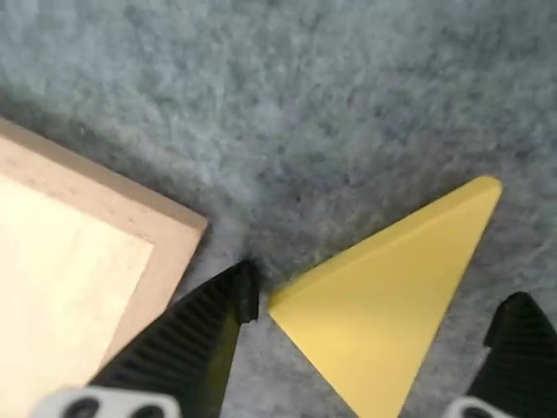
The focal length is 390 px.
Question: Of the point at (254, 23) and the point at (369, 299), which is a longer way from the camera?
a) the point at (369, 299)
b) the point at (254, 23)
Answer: a)

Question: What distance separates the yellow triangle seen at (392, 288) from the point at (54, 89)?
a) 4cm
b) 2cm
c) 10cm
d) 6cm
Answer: c)

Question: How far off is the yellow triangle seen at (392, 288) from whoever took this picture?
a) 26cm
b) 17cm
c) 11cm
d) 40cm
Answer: c)

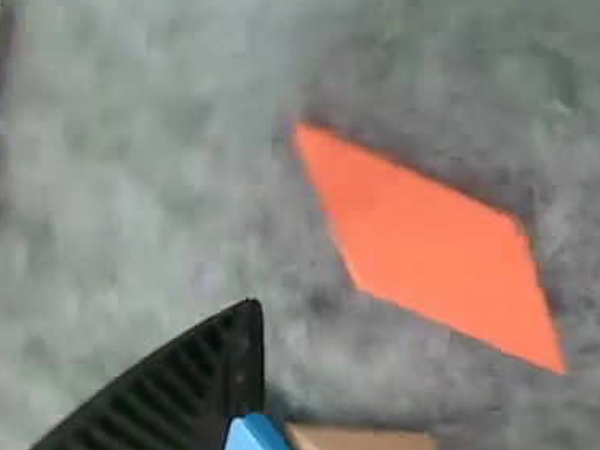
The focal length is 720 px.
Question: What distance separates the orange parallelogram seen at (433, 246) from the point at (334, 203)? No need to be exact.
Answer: 2cm

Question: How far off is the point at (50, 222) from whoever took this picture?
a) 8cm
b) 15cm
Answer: b)

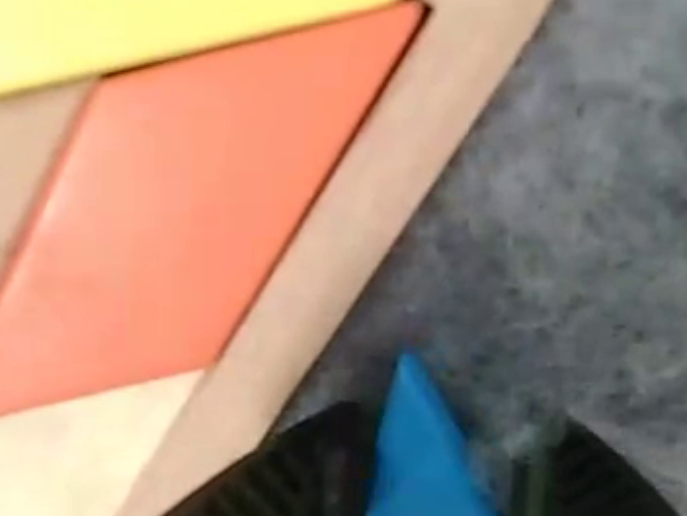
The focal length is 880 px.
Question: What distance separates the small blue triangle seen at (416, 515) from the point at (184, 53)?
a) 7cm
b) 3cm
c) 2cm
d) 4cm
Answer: a)

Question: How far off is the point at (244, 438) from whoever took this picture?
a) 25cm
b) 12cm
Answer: b)

